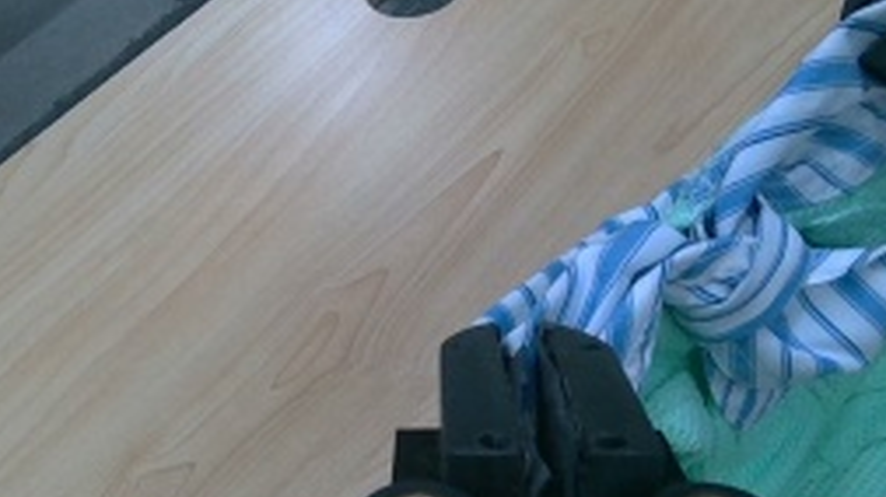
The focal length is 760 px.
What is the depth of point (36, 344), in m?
0.295
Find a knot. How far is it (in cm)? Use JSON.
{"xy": [723, 271], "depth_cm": 11.4}
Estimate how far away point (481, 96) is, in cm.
32.7
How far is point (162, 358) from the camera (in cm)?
28.4
